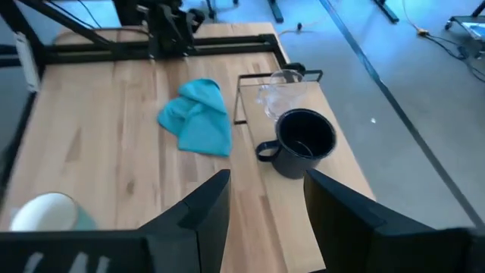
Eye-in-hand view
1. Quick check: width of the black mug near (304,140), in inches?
I'd put it at 3.4 in.
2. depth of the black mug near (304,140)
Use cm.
It's about 46.8 cm away.
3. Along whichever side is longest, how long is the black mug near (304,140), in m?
0.127 m, roughly.
